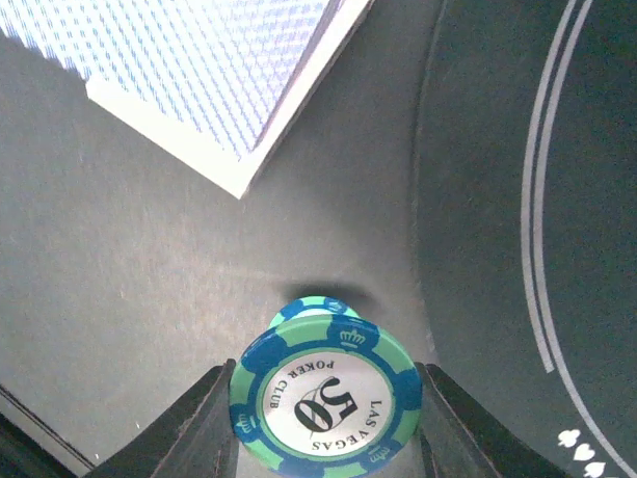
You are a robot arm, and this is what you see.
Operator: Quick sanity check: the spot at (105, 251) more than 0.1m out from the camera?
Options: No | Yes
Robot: Yes
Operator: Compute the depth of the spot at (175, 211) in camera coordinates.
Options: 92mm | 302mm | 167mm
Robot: 167mm
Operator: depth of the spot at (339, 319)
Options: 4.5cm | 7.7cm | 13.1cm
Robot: 7.7cm
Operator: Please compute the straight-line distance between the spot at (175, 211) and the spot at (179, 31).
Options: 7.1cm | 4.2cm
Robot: 7.1cm
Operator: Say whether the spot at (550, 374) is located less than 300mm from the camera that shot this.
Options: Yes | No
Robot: Yes
